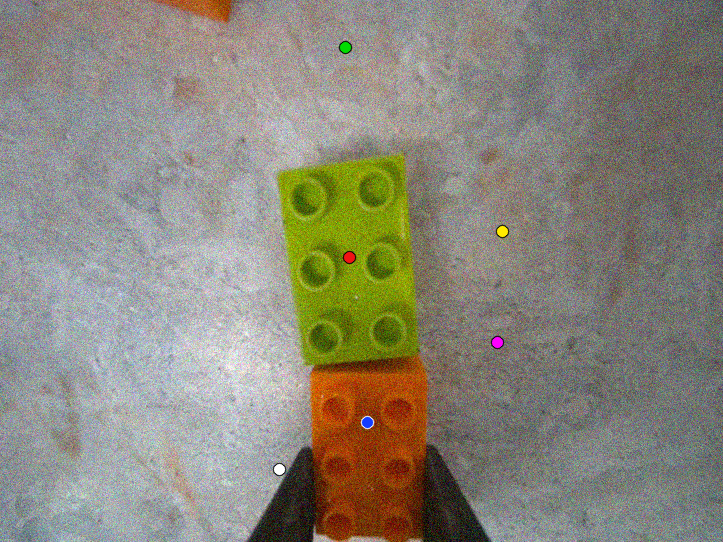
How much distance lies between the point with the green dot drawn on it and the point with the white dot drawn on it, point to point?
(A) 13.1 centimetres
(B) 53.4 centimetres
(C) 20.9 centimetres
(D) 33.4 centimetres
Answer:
(A) 13.1 centimetres
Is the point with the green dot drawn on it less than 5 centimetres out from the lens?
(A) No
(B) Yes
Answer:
(A) No
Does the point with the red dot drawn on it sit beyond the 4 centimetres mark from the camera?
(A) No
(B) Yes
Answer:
(B) Yes
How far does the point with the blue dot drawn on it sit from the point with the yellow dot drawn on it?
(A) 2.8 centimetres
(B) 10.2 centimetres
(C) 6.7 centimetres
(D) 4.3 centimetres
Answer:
(C) 6.7 centimetres
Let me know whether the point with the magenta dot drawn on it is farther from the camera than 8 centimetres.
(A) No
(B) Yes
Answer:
(B) Yes
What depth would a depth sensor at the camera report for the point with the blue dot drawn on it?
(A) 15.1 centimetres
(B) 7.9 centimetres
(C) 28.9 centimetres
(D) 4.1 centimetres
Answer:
(B) 7.9 centimetres
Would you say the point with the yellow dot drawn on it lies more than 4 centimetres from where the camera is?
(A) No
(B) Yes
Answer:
(B) Yes
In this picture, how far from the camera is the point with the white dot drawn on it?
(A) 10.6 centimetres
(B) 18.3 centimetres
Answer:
(A) 10.6 centimetres
